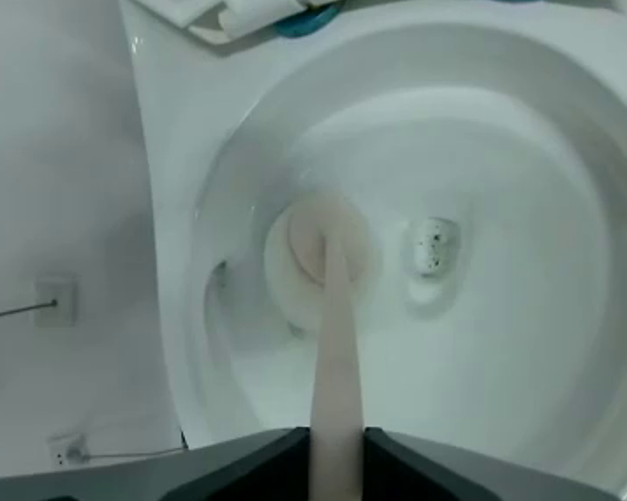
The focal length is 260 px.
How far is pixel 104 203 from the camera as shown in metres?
0.558

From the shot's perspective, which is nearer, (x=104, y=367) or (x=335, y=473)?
(x=335, y=473)

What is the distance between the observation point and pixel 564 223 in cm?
14.8

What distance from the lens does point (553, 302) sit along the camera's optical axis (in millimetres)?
153

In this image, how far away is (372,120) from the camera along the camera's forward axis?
218 mm

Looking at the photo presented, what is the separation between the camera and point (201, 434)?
0.165 m

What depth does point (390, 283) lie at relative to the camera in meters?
0.313

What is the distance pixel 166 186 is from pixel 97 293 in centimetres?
50.7

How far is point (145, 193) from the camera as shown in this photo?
65.0cm

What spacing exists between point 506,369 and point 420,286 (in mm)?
159

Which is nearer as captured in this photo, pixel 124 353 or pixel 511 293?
pixel 511 293

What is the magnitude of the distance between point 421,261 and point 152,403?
0.727 m

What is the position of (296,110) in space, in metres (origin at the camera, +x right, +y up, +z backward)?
(-0.015, 0.115, -0.213)

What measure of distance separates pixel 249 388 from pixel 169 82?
0.278 meters

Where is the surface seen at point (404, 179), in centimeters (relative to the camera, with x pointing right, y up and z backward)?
(8.9, 7.4, -26.0)

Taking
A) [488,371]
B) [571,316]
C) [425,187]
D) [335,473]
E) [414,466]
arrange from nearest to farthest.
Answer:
1. [414,466]
2. [335,473]
3. [571,316]
4. [488,371]
5. [425,187]

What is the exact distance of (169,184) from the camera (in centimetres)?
21.2

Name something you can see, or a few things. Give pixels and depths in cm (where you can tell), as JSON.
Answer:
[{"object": "outlet", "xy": [435, 247], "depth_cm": 37.0}, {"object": "toilet bowl", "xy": [626, 385]}]
